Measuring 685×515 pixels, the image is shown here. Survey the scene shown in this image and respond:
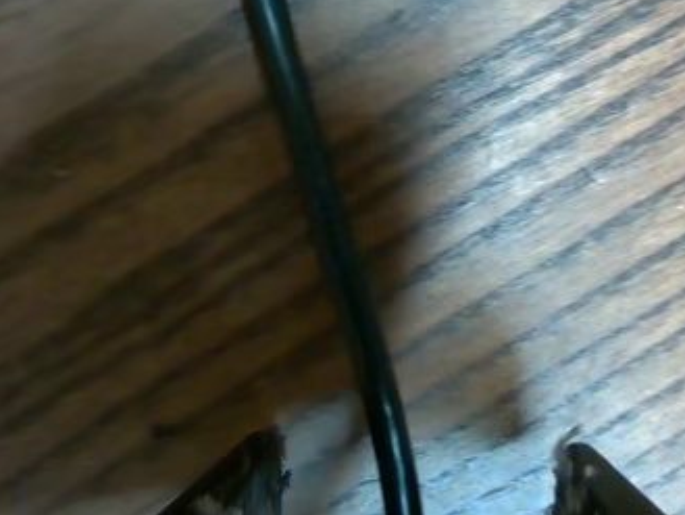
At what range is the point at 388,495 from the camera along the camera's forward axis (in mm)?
105

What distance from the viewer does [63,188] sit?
3.62 inches

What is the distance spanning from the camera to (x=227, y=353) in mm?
99

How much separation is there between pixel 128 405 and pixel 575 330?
0.217 feet

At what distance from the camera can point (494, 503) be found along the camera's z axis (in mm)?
107

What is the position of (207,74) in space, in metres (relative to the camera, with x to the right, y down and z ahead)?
(-0.017, -0.024, 0.089)

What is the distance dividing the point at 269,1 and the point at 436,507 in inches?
3.09

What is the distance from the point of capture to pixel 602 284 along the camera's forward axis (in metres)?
0.099

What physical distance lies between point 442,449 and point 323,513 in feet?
0.068

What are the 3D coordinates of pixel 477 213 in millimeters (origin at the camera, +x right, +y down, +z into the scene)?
(20, -6, 95)

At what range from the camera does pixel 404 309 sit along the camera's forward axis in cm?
9.8

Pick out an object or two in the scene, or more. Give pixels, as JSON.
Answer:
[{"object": "long black cable", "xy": [317, 213]}]

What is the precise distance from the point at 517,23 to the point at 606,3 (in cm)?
1.3

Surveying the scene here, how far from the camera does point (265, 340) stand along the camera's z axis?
3.88 inches

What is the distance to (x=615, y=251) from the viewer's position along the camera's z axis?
98 millimetres
